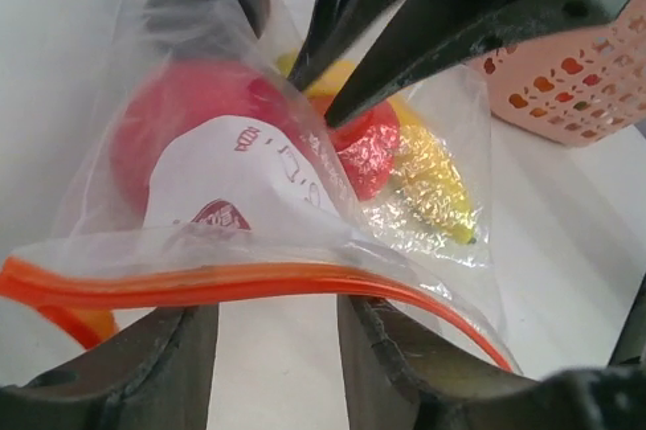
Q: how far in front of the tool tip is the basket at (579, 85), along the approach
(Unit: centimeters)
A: 23.7
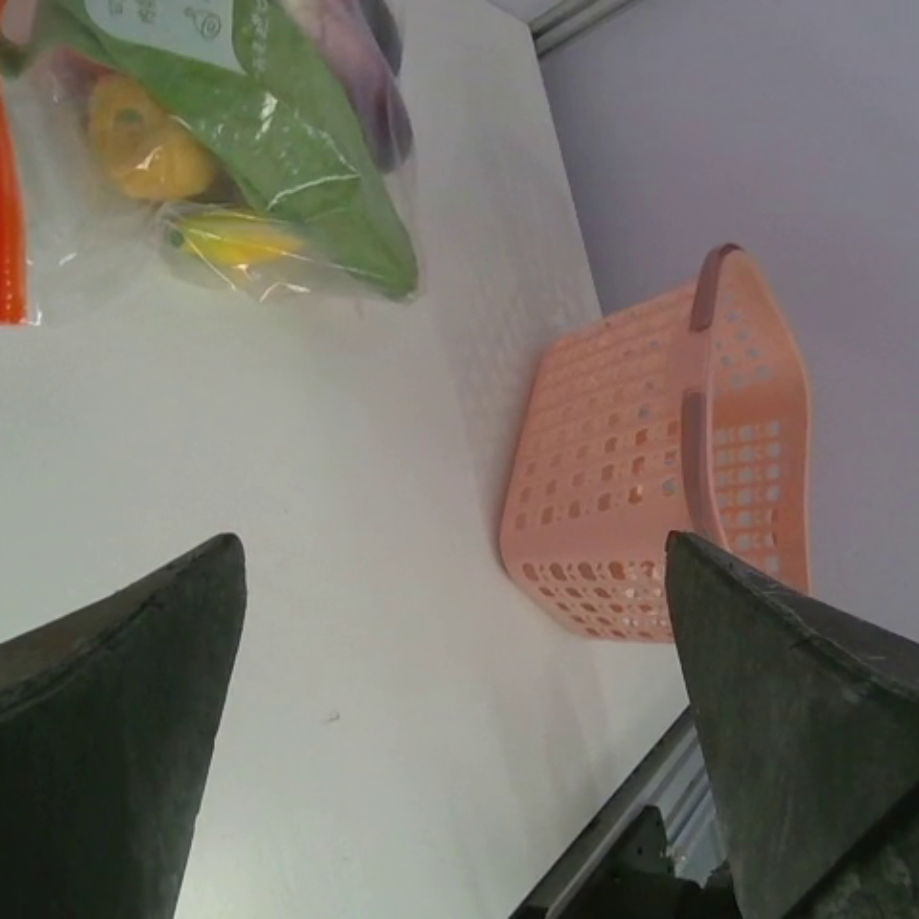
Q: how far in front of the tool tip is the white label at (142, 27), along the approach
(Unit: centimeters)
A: 21.2
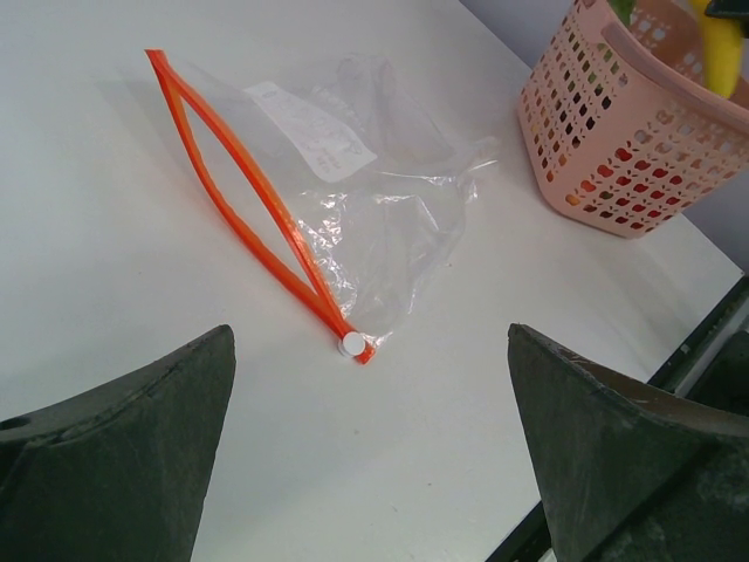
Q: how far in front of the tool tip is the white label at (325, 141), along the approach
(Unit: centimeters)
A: 19.7
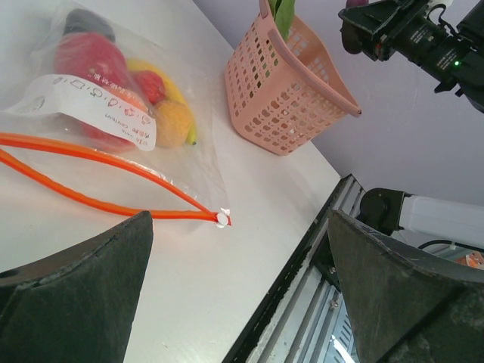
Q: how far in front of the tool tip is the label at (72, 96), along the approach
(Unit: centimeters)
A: 14.1
